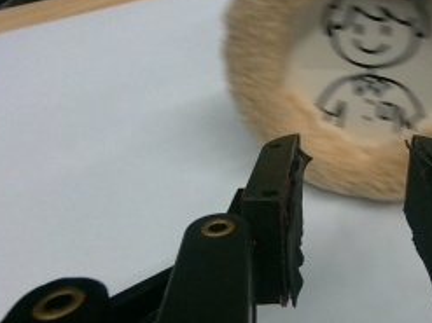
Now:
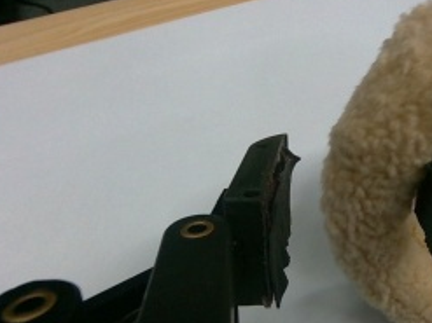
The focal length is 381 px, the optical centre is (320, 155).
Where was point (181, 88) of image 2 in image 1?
[146, 49]
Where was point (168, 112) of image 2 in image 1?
[136, 65]
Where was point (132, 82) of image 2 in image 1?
[106, 46]
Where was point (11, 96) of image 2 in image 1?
[6, 58]
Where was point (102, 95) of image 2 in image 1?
[82, 55]
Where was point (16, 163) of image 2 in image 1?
[12, 102]
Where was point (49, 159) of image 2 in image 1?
[40, 99]
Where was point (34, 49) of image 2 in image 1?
[23, 27]
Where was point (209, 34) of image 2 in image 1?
[170, 11]
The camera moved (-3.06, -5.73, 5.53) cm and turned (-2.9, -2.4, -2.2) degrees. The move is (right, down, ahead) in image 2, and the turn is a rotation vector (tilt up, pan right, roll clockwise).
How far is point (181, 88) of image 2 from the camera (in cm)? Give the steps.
In image 1: (146, 49)
Lens distortion: small
Without the rotation = (146, 49) rotated by (2.9, 2.4, 2.2) degrees = (167, 24)
Disparity in y = 24 − 88 = -64 px
Pixels from centre = 24 − 155 = -131 px
Depth = (focal length × move down − pixels from centre × move ahead) / disparity = (381 × (-5.73) − (-131) × 5.53) / (-64) = (-2183.13 − (-724.43)) / (-64) = -1458.7 / (-64) = 22.8 cm
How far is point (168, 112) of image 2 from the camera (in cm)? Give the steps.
In image 1: (136, 65)
Lens distortion: small
Without the rotation = (136, 65) rotated by (2.9, 2.4, 2.2) degrees = (157, 40)
Disparity in y = 40 − 112 = -72 px
Pixels from centre = 40 − 155 = -115 px
Depth = (focal length × move down − pixels from centre × move ahead) / disparity = (381 × (-5.73) − (-115) × 5.53) / (-72) = (-2183.13 − (-635.95)) / (-72) = -1547.18 / (-72) = 21.5 cm
